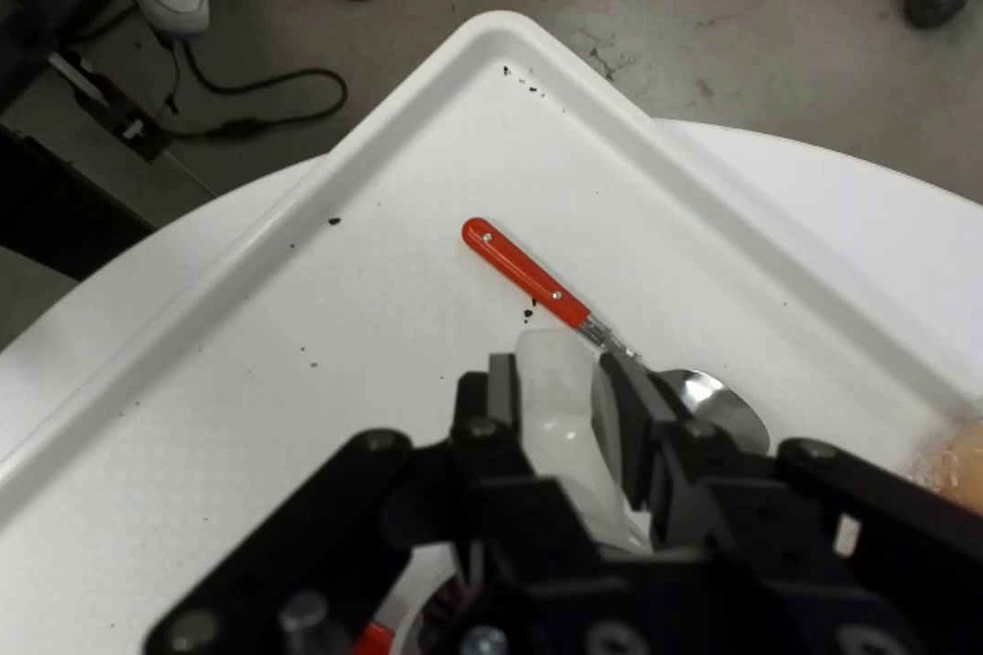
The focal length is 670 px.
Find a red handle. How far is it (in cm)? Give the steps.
Position in the image: (486, 239)
Opposite edges: (465, 223), (583, 321)
Span in pixels = sqrt((583 - 465)^2 + (321 - 223)^2) = 153 px
Real span: about 8.4 cm
Distance = focal length * real span / span in pixels = 670 * 8.4 / 153 = 36.8 cm
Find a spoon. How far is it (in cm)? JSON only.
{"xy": [712, 401], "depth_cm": 34.2}
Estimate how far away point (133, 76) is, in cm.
126.1
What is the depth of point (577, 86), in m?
0.37
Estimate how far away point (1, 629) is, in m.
0.37
